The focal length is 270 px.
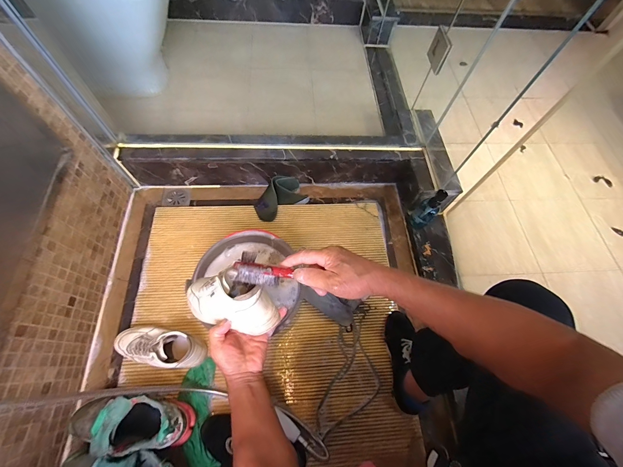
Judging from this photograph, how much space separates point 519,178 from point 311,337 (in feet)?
3.46

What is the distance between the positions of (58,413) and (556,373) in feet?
3.39

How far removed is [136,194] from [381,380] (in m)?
1.05

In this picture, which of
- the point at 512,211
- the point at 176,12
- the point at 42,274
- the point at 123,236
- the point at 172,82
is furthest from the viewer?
the point at 176,12

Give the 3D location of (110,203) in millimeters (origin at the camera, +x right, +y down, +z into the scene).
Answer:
(-663, -98, 891)

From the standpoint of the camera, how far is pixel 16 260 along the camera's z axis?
22.60 inches

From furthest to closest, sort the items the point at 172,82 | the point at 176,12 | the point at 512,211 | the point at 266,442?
1. the point at 176,12
2. the point at 172,82
3. the point at 512,211
4. the point at 266,442

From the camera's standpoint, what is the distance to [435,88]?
1.23 meters

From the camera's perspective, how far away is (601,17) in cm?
156.7

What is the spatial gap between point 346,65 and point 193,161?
0.97 metres

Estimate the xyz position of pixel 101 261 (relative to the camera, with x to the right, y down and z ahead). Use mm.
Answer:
(-652, 88, 839)

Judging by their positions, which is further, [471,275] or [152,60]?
[152,60]

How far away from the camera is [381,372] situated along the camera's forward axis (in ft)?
2.59

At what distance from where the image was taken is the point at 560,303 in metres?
0.44

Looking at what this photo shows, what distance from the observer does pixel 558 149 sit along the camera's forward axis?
3.913ft

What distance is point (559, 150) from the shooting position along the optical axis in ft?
3.90

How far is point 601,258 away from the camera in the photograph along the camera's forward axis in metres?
1.00

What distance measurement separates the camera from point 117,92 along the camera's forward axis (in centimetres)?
111.4

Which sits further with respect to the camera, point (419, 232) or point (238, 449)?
point (419, 232)

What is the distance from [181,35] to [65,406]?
5.392 feet

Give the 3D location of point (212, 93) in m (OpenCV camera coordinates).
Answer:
(-0.464, -0.656, 1.267)

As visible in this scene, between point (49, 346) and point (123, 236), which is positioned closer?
point (49, 346)

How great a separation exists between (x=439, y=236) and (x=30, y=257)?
1174 millimetres
